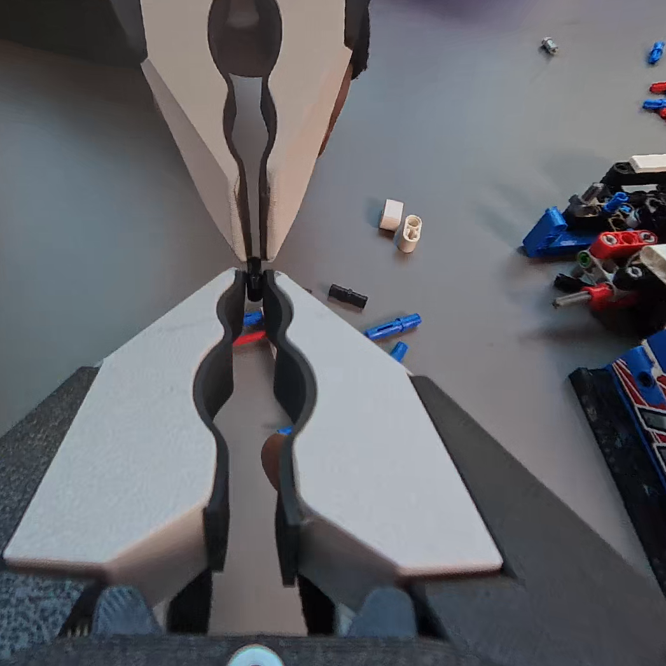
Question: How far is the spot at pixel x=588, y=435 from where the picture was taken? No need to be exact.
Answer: The spot at pixel x=588, y=435 sits about 21 centimetres away.

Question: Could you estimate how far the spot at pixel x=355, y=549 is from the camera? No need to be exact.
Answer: About 7 centimetres from the camera.

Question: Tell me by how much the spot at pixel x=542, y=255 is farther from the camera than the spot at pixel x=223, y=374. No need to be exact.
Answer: Around 14 centimetres deeper.

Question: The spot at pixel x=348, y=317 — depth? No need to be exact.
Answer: 21 centimetres, roughly.

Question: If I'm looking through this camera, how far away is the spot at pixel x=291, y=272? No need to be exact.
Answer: About 22 centimetres.

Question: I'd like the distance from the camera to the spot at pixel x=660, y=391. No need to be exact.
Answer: 19 centimetres or so.

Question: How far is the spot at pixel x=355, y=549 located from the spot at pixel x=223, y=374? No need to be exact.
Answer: About 5 centimetres.

